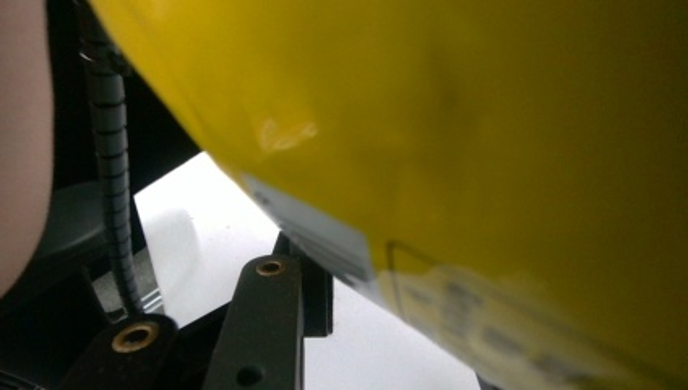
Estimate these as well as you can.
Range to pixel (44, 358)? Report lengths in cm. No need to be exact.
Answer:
Depth: 29 centimeters.
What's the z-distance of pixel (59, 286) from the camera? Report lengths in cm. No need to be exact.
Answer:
It's roughly 26 centimeters from the lens.
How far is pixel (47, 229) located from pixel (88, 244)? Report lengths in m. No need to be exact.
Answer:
The distance is about 0.03 meters.
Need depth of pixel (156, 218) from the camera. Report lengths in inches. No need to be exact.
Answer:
I'd say 13 inches.
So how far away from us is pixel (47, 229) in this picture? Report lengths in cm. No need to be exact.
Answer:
It's 24 centimeters away.
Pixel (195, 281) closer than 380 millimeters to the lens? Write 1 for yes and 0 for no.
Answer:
1
